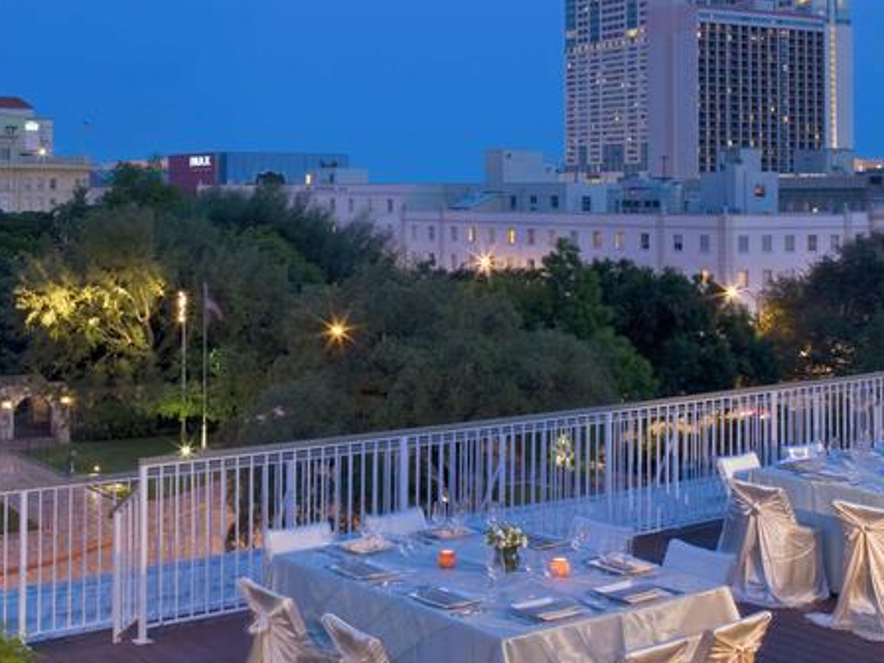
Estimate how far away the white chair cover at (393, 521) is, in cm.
817.2
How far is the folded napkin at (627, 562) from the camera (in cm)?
708.8
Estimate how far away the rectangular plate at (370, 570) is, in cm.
699.2
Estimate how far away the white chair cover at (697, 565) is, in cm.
723.4
